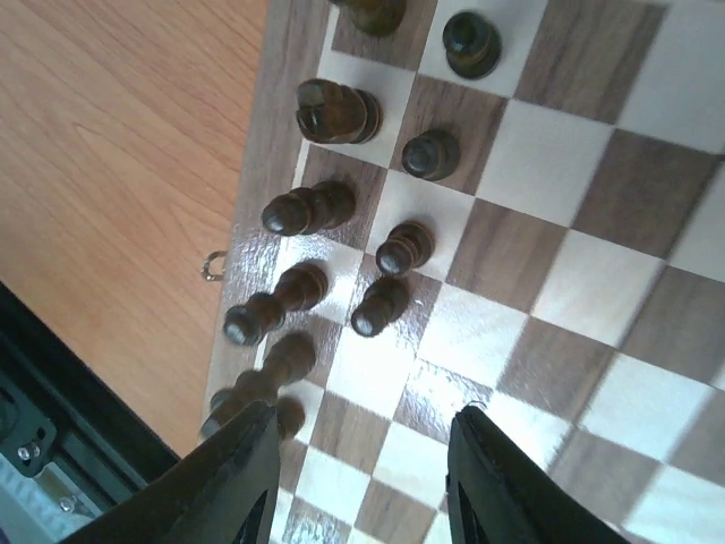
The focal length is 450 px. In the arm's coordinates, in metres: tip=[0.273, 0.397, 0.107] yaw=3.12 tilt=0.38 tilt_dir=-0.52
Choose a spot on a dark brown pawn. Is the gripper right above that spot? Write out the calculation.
Dark brown pawn: at (386, 299)
Going straight down, the gripper lands at: (432, 319)
Error right in the picture ≈ -0.012 m
Error up in the picture ≈ 0.010 m
Picture right, in the arm's axes = (cos(yaw), sin(yaw)) = (cos(3.12), sin(3.12)) = (-1.000, 0.022)
Picture up, in the arm's axes = (-sin(yaw), cos(yaw)) = (-0.022, -1.000)
Move = error right × picture right + error up × picture up = -0.012 × (-1.000, 0.022) + 0.010 × (-0.022, -1.000) = (0.012, -0.010) m
New position = tip + move = (0.273, 0.397) + (0.012, -0.010) = (0.285, 0.387) m
Length of the move = √(0.012² + (-0.010)²) = 0.016 m
Lined up (within 0.02 m)? 0.016 < 0.02, so yes
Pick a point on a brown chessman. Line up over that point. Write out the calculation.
Brown chessman: at (300, 288)
Going straight down, the gripper lands at: (432, 319)
Error right in the picture ≈ -0.042 m
Error up in the picture ≈ 0.011 m
Picture right, in the arm's axes = (cos(yaw), sin(yaw)) = (cos(3.12), sin(3.12)) = (-1.000, 0.022)
Picture up, in the arm's axes = (-sin(yaw), cos(yaw)) = (-0.022, -1.000)
Move = error right × picture right + error up × picture up = -0.042 × (-1.000, 0.022) + 0.011 × (-0.022, -1.000) = (0.042, -0.012) m
New position = tip + move = (0.273, 0.397) + (0.042, -0.012) = (0.315, 0.385) m
Length of the move = √(0.042² + (-0.012)²) = 0.044 m
Already lined up (within 0.02 m)? 0.044 ≥ 0.02, so no
